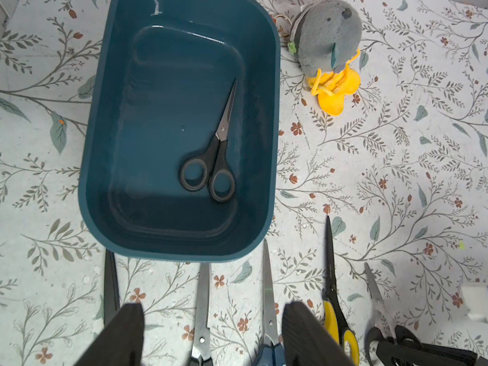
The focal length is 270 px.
Query: Could you work out how the grey plush toy @ (326, 31) must move to reach the dark blue scissors @ (269, 361), in terms of the camera's left/right, up/down and forward/back? [centimetres]
Result: Left 6.4cm; down 32.3cm; back 1.7cm.
Query: For the yellow-and-black scissors @ (337, 325) to end up horizontally centred in the image, which way sideways does it need to move?
Result: Left.
Query: The yellow-and-black scissors @ (337, 325) is fixed. To meet it, should the dark blue scissors @ (269, 361) go farther from the camera or closer to the camera? Reply with one of those two words.
Result: Closer.
Query: In the photo, compared with the yellow-and-black scissors @ (337, 325), is the grey plush toy down or up?
Result: Up.
